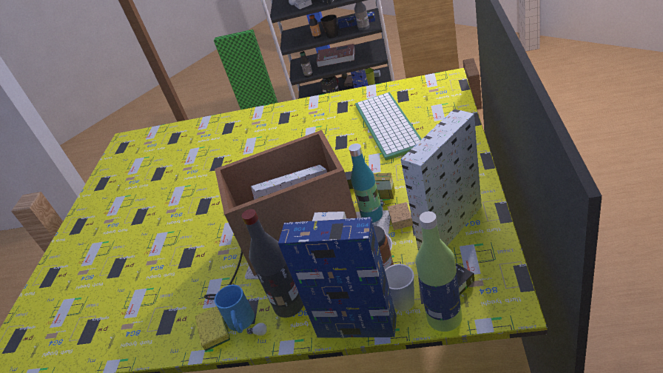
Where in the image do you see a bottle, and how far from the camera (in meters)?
(271, 269), 1.188 meters

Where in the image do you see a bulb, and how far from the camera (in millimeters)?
[257, 329], 1252 millimeters

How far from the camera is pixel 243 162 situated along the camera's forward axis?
143.7cm

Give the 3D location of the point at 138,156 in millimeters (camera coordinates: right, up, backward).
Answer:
(-711, 111, -2027)

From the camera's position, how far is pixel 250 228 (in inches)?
44.93

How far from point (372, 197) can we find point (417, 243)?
170 mm

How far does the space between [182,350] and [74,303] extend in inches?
16.28

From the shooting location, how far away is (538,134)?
1185mm

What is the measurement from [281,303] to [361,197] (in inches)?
13.55

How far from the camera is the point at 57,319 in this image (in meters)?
1.467

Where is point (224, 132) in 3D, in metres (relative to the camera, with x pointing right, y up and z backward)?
(-0.392, 0.197, -2.014)

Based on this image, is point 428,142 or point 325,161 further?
point 325,161

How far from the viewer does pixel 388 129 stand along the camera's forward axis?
1.758 metres

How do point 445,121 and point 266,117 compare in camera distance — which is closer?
point 445,121

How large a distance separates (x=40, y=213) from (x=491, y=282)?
5.865 ft

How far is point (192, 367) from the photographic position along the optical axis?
125.6cm

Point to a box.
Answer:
(340, 277)

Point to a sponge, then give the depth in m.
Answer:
[211, 328], 1.285 m

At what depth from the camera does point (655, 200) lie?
2.379 metres

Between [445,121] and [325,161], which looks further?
[325,161]

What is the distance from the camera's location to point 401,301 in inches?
47.29
